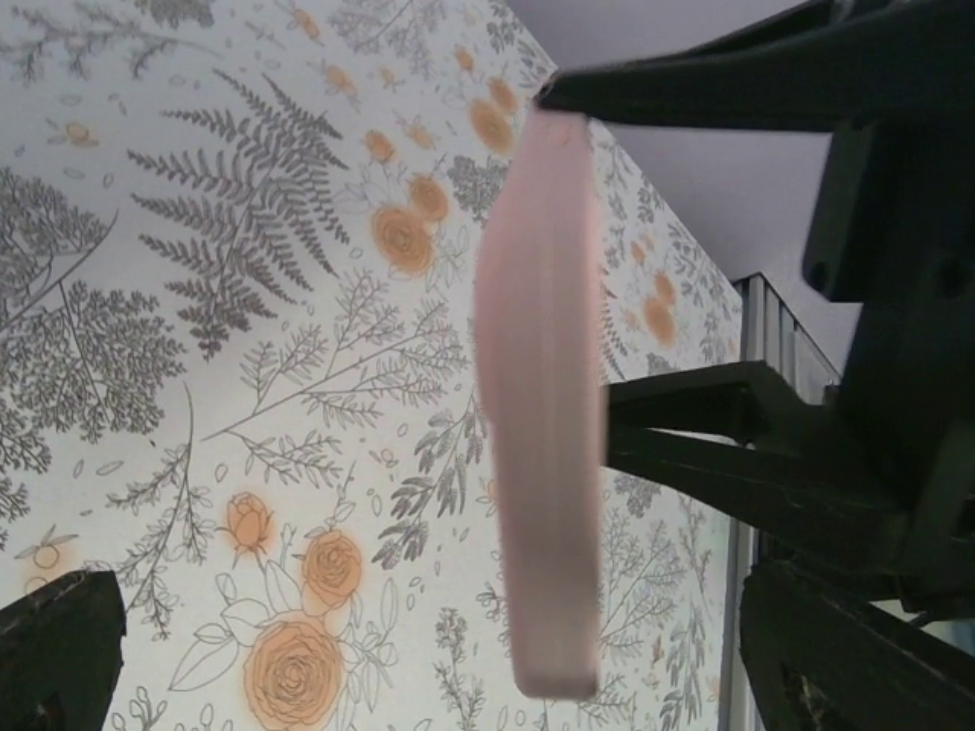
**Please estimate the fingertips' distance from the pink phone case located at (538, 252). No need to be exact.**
approximately 0.05 metres

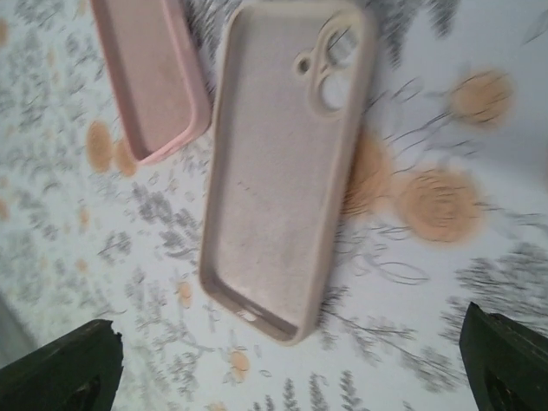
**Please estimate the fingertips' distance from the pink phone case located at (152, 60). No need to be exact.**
approximately 0.20 metres

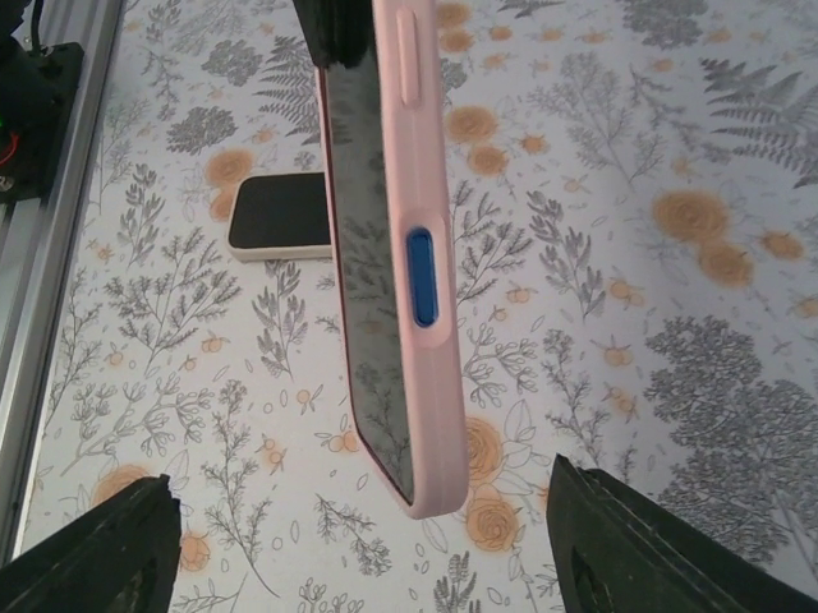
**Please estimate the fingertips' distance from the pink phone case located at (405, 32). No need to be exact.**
approximately 0.09 metres

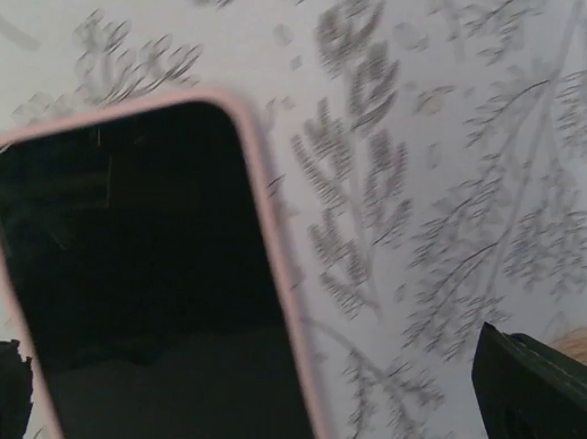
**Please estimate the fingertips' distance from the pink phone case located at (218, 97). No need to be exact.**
approximately 0.08 metres

